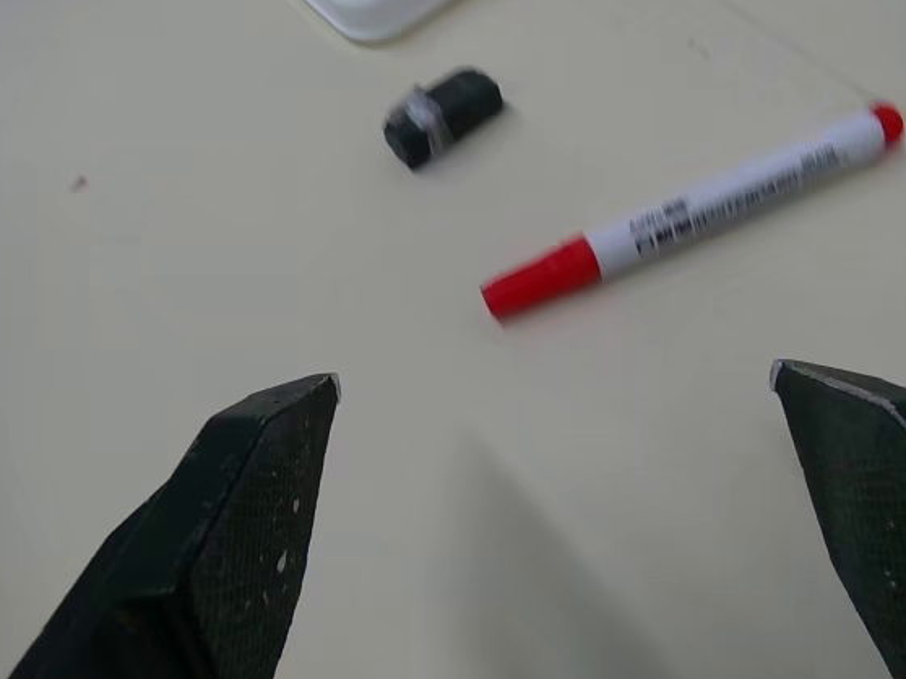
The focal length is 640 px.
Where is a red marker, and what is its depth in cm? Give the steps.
Position in the image: (590, 259)
Edges: (488, 303), (901, 122)
Size in pixels = sqrt((901 - 488)^2 + (303 - 122)^2) = 451 px
Real size ≈ 13.3 cm
Depth = focal length * real size / size in pixels = 640 * 13.3 / 451 = 18.9 cm
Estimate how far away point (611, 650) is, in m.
0.131
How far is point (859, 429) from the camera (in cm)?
7.8
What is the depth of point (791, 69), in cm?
22.0
